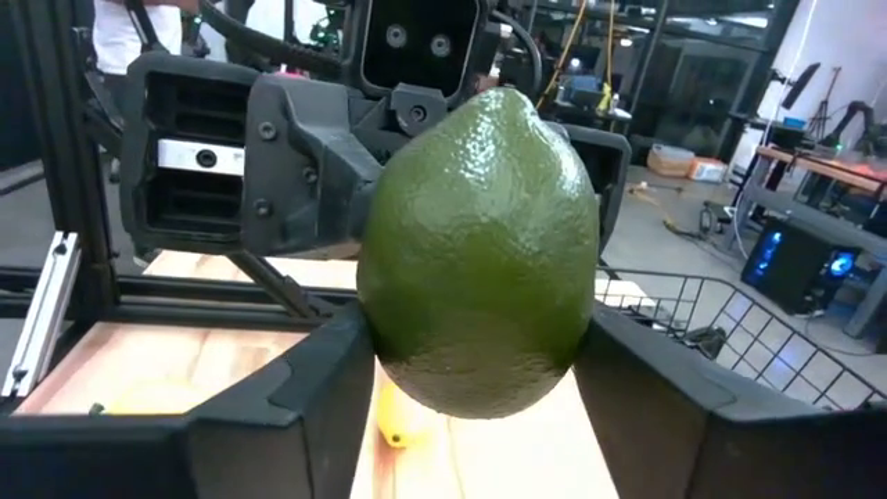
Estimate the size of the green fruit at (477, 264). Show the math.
Actual size ≈ 6.9 cm
Edge pixels: (466, 417), (490, 90)
Size in the image = √((490 - 466)² + (417 - 90)²) = 328 px
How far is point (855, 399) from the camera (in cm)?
198.2
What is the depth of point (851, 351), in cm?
240.1
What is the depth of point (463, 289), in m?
0.082
